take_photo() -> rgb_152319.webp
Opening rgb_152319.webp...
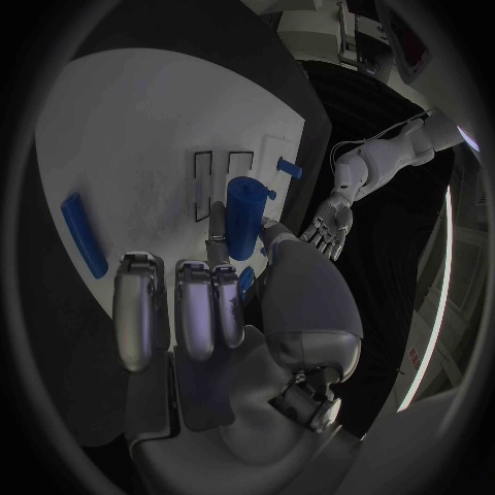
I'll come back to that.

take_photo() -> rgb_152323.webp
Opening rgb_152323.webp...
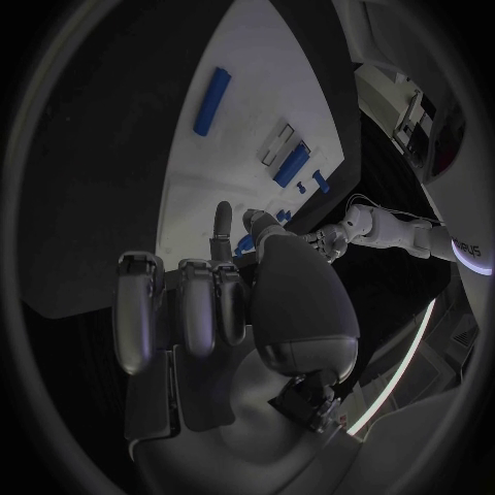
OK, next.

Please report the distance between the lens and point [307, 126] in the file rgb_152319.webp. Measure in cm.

27.6

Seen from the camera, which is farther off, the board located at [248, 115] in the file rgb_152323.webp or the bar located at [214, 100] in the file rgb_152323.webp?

board

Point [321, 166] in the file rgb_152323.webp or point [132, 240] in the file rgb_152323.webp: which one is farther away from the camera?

point [321, 166] in the file rgb_152323.webp

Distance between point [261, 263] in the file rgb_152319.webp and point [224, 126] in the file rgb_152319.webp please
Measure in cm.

32.6

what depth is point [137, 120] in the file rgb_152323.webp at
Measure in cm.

7.8

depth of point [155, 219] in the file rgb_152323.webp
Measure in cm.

17.2

